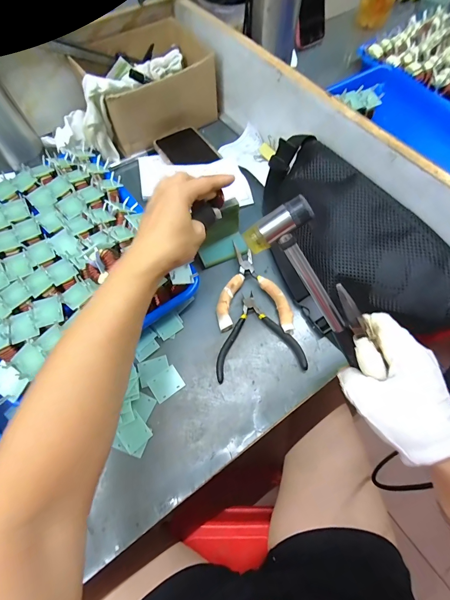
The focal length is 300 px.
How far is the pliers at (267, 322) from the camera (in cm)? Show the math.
Opposite edges: (216, 363), (308, 363)
Real size across the view ≈ 11.0 cm
Apparent size = 308 - 216 = 92 px
Distance from the camera = focal length × real size / apparent size = 300 × 11.0 / 92 = 35.9 cm
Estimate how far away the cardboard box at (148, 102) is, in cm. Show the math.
Opposite edges: (106, 104), (215, 69)
Real size across the view ≈ 19.3 cm
Apparent size = √((215 - 106)² + (104 - 69)²) = 114 px
Distance from the camera = focal length × real size / apparent size = 300 × 19.3 / 114 = 50.8 cm
